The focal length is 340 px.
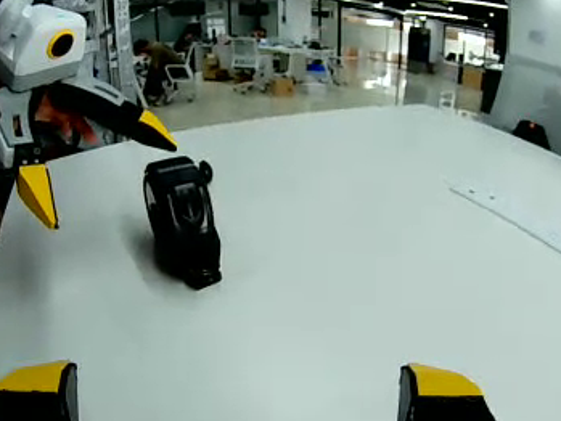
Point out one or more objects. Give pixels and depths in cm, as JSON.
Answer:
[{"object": "tape measure", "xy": [182, 219], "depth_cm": 25.0}]

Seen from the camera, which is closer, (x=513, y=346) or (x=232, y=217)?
(x=513, y=346)

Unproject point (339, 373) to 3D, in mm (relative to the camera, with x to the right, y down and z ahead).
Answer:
(40, 104, 198)

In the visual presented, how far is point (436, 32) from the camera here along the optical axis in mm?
4636

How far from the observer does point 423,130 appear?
73.3 cm

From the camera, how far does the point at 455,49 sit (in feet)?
15.145

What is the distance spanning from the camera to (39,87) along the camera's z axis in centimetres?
22.1

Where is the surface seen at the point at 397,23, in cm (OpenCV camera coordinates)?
(199.1, -298.5, 469.7)

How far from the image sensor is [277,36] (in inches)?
190.82

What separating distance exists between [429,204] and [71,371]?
0.418 m

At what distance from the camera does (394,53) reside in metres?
4.856

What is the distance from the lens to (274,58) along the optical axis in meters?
4.303

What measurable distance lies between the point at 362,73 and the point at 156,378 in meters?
5.241

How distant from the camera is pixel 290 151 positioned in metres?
0.543

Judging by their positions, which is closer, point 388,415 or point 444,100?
point 388,415

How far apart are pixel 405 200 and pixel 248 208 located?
0.200m

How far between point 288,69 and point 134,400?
4.593 m

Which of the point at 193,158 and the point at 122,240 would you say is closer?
the point at 122,240
